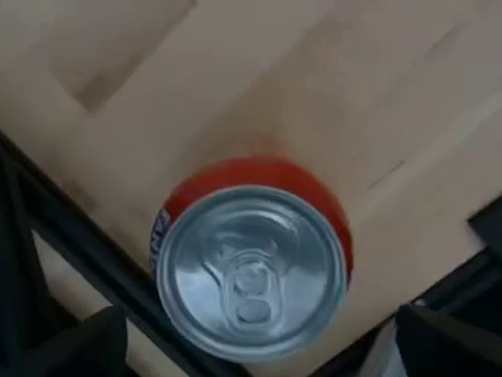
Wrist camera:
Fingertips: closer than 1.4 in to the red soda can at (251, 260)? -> Yes.
